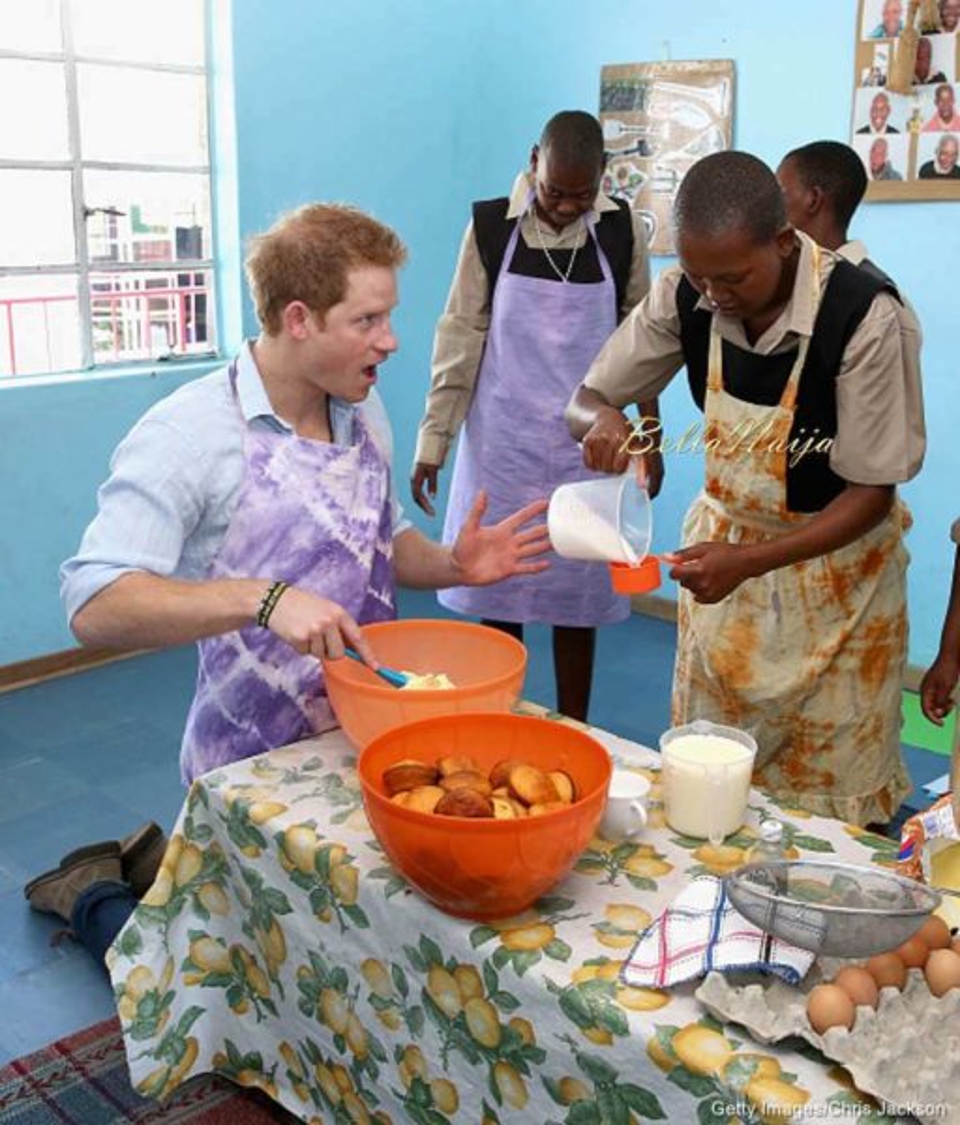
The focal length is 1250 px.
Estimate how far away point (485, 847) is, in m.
1.21
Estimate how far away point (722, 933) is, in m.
1.16
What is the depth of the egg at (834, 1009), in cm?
103.3
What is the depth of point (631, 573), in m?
1.68
